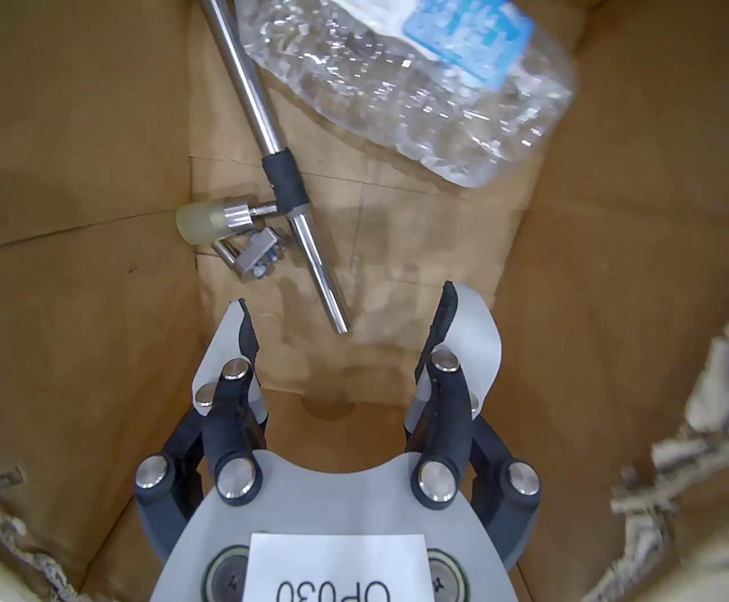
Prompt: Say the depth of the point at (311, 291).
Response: 19.7 cm

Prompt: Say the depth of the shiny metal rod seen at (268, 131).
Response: 15.1 cm

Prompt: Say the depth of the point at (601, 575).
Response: 9.7 cm

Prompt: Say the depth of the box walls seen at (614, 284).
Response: 11.6 cm

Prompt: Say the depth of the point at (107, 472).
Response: 13.1 cm

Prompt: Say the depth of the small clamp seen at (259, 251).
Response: 17.2 cm

